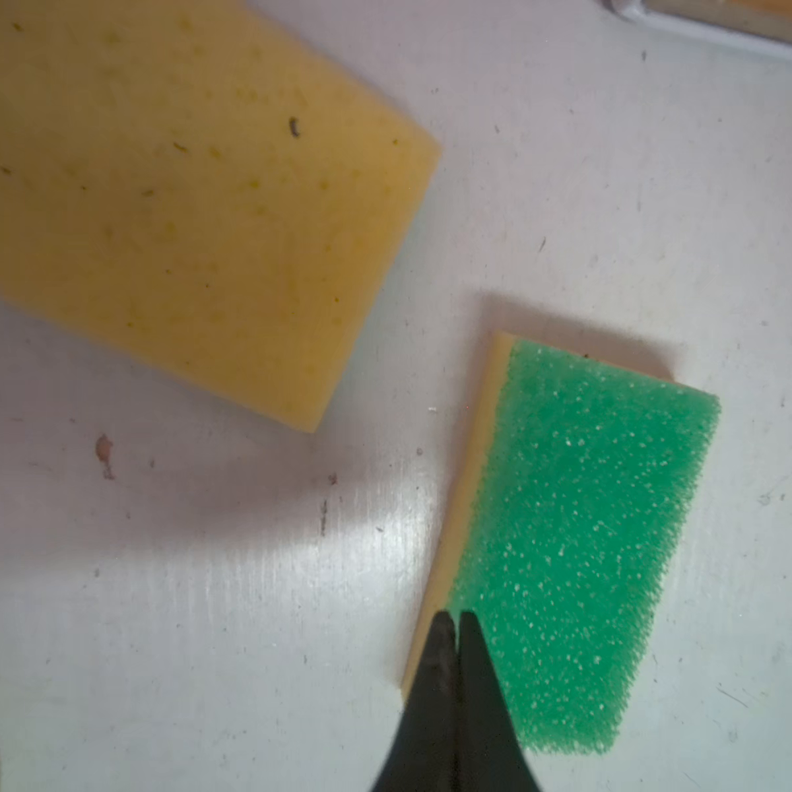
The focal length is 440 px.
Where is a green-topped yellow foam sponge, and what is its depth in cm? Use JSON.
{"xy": [590, 438], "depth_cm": 12.5}
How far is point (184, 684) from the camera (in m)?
0.13
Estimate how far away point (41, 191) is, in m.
0.08
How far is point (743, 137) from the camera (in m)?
0.14
